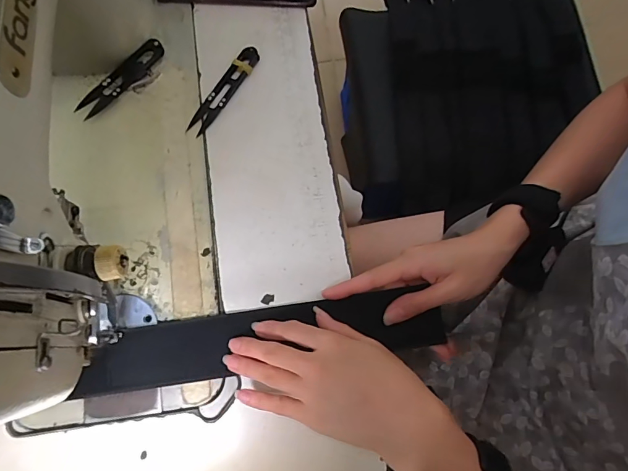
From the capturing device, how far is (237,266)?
364mm

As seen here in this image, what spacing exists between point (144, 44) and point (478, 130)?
675mm

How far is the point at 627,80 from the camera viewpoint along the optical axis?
1.211ft

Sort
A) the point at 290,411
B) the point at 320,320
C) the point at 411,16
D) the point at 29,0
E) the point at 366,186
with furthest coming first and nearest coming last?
the point at 411,16, the point at 366,186, the point at 320,320, the point at 290,411, the point at 29,0

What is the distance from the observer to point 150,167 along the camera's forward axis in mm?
385

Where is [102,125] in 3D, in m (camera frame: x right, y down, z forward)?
(-0.199, -0.103, 0.387)

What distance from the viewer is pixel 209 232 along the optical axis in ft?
1.213

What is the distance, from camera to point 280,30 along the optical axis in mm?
419

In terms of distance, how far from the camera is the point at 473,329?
1.563 feet

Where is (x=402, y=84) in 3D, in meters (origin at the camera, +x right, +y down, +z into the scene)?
(0.192, -0.325, 0.886)

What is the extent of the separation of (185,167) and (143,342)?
161 millimetres

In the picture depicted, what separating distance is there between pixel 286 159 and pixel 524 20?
819mm

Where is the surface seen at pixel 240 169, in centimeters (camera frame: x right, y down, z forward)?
(-6.9, -6.2, 38.5)

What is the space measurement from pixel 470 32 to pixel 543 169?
63.1cm

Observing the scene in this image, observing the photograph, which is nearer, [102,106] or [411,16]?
[102,106]

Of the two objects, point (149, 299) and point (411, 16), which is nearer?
point (149, 299)

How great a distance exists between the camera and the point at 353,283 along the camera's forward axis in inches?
13.43

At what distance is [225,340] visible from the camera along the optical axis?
0.342m

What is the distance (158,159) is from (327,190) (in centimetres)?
16.2

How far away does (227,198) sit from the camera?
37.8 cm

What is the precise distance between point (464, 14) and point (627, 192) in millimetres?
780

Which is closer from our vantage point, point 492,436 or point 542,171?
point 542,171

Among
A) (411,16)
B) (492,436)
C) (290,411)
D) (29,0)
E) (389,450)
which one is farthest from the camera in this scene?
(411,16)
